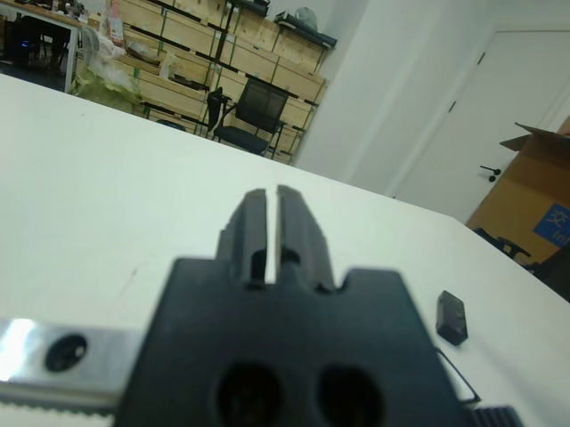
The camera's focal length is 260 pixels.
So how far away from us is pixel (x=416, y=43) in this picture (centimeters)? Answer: 238.4 centimeters.
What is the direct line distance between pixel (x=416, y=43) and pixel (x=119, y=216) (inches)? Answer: 119.5 inches.
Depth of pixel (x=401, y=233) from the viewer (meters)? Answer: 0.537 meters.
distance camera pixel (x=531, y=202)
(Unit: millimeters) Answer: 1564 millimeters.
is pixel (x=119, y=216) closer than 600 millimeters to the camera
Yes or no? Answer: Yes.
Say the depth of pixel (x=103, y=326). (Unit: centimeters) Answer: 16.7 centimeters.
